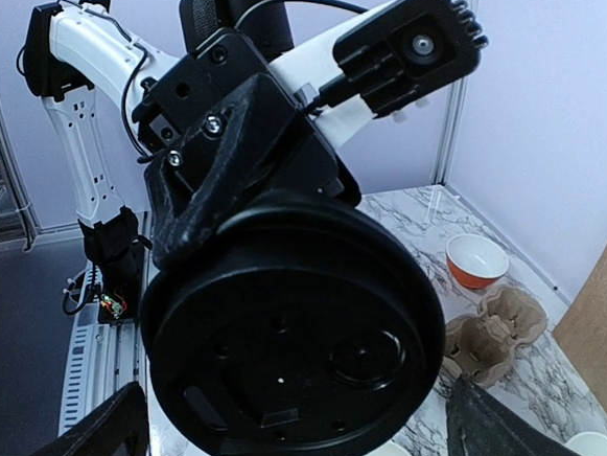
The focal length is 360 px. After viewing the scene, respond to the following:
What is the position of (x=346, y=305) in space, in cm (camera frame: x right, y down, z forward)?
(0.9, 1.7, 7.7)

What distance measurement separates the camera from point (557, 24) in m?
0.476

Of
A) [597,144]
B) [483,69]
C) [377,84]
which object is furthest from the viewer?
[483,69]

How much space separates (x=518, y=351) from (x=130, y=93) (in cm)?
59.8

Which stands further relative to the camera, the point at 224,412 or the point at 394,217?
the point at 394,217

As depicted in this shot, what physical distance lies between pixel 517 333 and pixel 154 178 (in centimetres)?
55.6

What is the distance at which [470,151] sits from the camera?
806 millimetres

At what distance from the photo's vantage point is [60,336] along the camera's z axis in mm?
462

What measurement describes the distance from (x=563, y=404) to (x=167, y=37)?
884 mm

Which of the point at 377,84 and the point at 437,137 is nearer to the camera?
the point at 377,84

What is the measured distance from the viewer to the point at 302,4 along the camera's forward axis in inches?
23.47

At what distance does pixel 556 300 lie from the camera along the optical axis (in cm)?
54.7

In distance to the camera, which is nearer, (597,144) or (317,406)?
(317,406)

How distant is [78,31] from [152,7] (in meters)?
0.338

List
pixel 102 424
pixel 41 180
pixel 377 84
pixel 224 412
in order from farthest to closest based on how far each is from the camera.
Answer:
pixel 41 180 → pixel 377 84 → pixel 224 412 → pixel 102 424

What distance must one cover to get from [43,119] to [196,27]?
1.886 feet

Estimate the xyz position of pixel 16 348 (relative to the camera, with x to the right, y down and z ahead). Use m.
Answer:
(-0.458, 0.196, 0.427)

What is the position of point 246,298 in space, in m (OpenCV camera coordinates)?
(-0.012, 0.015, 0.075)

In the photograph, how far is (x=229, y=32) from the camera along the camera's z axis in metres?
0.126

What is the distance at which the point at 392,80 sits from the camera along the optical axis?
0.405 ft

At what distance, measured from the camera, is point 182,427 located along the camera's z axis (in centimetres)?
9.0

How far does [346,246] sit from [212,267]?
31 mm

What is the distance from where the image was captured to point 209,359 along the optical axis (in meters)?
0.082
